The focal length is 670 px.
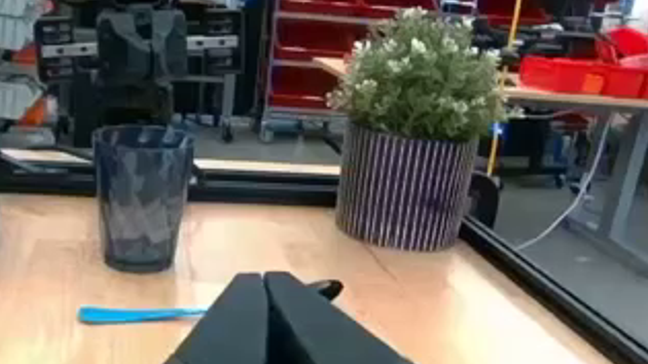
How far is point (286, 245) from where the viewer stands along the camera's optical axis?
2.174 ft

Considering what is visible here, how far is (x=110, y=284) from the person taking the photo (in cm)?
52.1

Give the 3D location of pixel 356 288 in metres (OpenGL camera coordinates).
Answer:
(0.025, -0.093, -0.592)

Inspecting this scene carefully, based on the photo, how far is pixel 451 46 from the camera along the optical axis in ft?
2.122

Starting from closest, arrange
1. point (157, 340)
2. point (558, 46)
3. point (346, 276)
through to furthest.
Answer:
point (157, 340) → point (346, 276) → point (558, 46)

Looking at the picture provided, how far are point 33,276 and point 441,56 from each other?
1.351 ft

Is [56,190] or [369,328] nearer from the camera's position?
[369,328]

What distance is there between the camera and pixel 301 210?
2.536 ft

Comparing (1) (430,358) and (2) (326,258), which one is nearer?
(1) (430,358)

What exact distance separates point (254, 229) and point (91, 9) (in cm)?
27.7

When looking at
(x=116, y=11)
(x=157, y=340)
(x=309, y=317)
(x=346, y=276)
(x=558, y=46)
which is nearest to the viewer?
(x=309, y=317)

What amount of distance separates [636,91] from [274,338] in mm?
2967

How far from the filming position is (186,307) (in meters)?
0.508

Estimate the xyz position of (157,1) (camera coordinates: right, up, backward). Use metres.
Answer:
(-0.145, 0.157, -0.560)

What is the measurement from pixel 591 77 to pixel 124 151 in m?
2.561

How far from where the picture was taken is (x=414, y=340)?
52.0 cm

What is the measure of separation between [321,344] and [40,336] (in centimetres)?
41.5

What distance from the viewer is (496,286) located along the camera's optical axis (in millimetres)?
638

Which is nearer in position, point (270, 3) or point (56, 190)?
point (56, 190)

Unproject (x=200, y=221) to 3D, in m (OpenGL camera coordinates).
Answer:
(-0.131, -0.042, -0.692)

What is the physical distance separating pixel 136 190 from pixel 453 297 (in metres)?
0.287

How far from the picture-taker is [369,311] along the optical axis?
0.552m

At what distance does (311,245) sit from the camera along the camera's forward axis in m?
0.672
